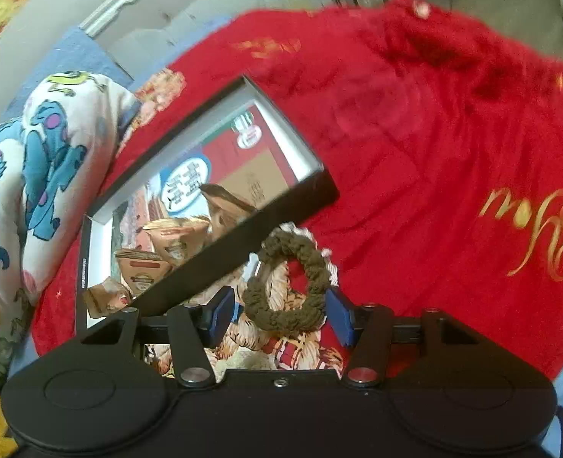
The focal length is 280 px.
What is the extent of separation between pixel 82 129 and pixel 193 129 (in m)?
0.267

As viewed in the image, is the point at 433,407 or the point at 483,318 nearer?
the point at 433,407

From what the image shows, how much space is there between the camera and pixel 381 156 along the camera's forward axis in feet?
0.684

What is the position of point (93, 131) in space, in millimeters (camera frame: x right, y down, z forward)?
(-359, -183, 432)

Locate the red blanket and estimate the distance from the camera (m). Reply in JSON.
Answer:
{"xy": [434, 143], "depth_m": 0.189}

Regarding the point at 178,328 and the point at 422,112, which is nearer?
the point at 178,328

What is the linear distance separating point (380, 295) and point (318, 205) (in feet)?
0.269

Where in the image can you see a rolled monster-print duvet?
[34,166]

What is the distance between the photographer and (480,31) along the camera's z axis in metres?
0.189

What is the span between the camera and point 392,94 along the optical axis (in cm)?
23.4

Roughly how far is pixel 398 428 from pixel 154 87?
781 millimetres

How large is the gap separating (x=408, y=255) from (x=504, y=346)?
85 mm

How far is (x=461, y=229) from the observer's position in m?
0.152

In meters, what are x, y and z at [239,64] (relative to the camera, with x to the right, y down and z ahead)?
(-0.069, -0.274, 0.415)

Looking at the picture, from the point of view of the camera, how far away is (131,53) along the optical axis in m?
0.899

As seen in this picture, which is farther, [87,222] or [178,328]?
[87,222]

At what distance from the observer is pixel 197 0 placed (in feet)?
2.912

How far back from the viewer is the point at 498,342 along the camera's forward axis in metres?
0.111

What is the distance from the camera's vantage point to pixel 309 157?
0.234m

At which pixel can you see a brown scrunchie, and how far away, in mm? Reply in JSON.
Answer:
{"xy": [285, 281], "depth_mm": 201}
